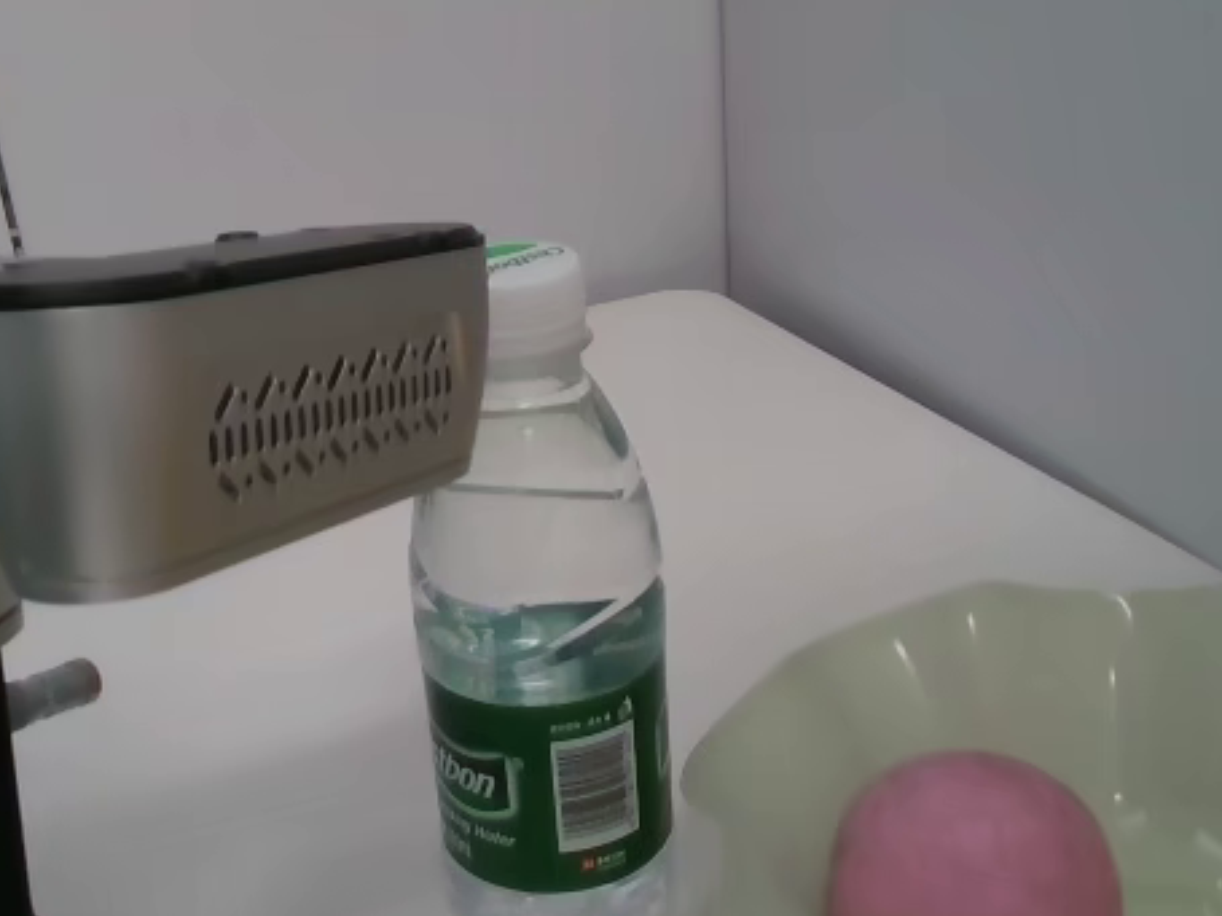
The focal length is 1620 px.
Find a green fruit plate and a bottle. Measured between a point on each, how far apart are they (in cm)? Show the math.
Green fruit plate: pixel (1220, 697), depth ≈ 43.4 cm
Bottle: pixel (543, 670), depth ≈ 37.3 cm
Gap in the image plane ≈ 18.0 cm
Depth gap = 43.4 - 37.3 = 6.1 cm
Total distance = sqrt(gap in the image plane^2 + depth gap^2) = sqrt(18.0^2 + 6.1^2) = 19.0 cm
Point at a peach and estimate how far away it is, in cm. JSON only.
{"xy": [970, 903], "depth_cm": 35.2}
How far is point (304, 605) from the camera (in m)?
0.600
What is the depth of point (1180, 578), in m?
0.568
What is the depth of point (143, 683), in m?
0.559
